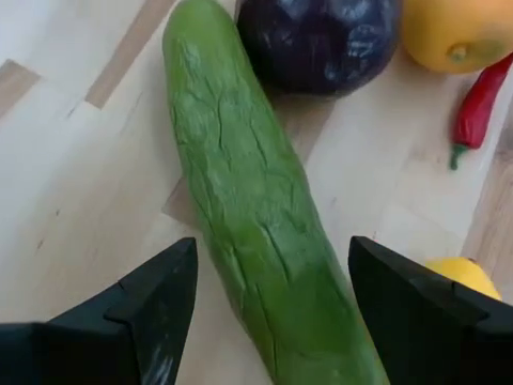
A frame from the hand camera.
1. What's the approach distance from the fingertips to the green cucumber at x=253, y=214?
Approx. 1 centimetre
2. Move the jaws to point at the green cucumber at x=253, y=214: how far each way?
Left: 1 centimetre, then up: 1 centimetre
3. Right or left: which way to slide the gripper toward the purple cabbage at x=320, y=40?
Right
4. image from the wrist: is it up or down to get on the purple cabbage at x=320, y=40
Up
5. How far past the fingertips, in the pointing direction, is the purple cabbage at x=320, y=40?
Approx. 4 centimetres
